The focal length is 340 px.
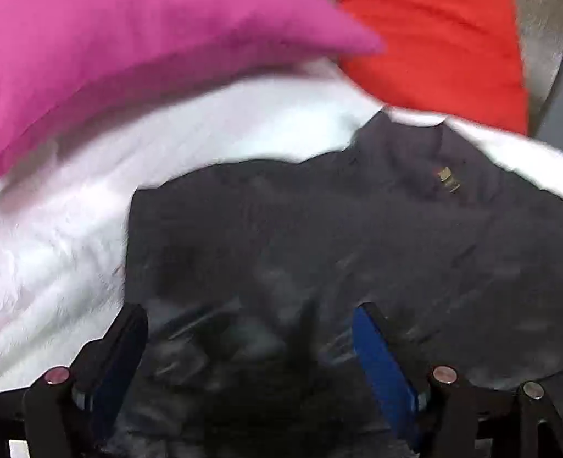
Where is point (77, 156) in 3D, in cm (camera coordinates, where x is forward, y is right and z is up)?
(28.3, -19.8, 7.0)

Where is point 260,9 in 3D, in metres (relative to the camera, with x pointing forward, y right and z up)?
(0.234, -0.013, 0.177)

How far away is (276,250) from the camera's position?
18.1 centimetres

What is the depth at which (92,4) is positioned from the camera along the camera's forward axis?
0.562 ft

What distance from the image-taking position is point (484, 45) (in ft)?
1.554

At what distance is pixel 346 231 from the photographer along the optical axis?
196 millimetres

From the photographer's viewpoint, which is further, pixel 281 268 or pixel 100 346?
pixel 281 268

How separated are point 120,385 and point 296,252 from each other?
121 millimetres

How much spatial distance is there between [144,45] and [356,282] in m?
0.206

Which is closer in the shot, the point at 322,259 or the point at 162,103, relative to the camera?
the point at 322,259

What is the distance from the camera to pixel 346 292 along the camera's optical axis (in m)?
0.170

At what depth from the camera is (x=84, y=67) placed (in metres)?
0.181

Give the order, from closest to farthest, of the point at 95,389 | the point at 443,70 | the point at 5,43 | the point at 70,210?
the point at 95,389, the point at 5,43, the point at 70,210, the point at 443,70

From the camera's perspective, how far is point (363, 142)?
0.314 meters

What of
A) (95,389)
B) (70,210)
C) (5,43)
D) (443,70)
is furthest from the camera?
(443,70)

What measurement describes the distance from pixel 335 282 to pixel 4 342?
8.55 inches

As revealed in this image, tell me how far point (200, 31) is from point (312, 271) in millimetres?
187

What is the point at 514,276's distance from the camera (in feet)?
0.612

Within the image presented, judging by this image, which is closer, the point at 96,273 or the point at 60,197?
the point at 96,273

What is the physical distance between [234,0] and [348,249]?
207 mm

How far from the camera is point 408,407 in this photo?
2.67 inches

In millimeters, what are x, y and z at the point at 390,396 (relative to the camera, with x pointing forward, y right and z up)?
(78, 29, -44)

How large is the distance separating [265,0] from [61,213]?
263 millimetres
